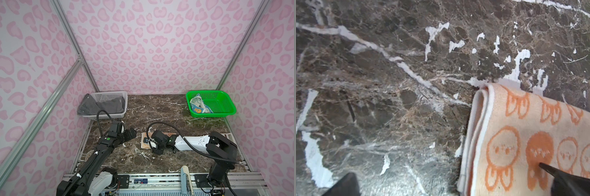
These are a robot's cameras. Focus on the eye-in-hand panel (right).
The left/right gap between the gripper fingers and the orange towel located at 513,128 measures 7.2 centimetres right.
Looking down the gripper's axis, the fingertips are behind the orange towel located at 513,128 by 11.2 centimetres.
